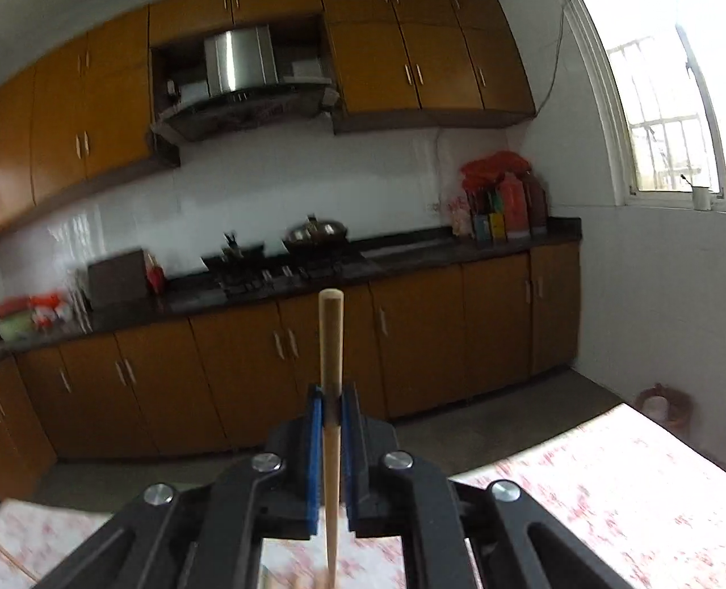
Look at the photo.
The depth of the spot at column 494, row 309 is one hundred fifty-five centimetres.
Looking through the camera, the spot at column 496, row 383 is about one hundred sixty-four centimetres away.
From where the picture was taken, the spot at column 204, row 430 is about one hundred thirty-nine centimetres away.
